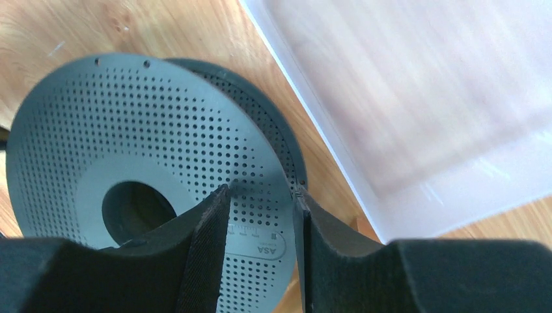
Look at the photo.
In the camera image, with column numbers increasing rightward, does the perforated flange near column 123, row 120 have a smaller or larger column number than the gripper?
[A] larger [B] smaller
B
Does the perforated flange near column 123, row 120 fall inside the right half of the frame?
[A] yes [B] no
B
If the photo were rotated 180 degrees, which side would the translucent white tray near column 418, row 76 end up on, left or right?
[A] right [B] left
B
